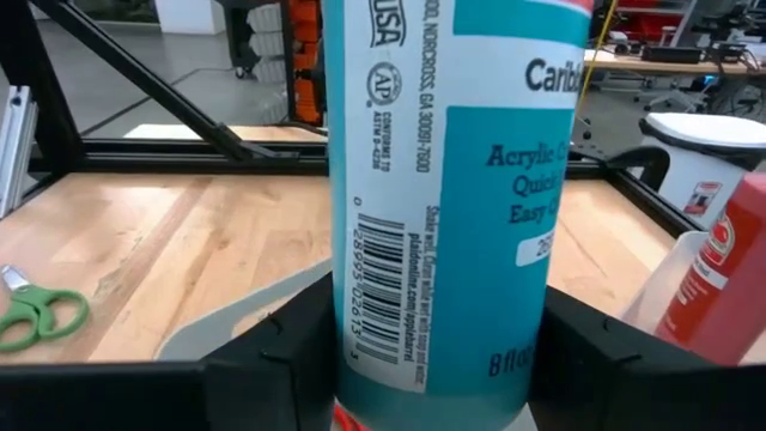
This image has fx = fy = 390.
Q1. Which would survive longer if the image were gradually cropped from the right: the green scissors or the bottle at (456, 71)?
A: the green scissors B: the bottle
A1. A: the green scissors

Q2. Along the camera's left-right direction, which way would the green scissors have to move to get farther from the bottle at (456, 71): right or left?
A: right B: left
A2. B: left

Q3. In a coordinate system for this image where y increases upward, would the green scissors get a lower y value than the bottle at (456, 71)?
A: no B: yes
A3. B: yes

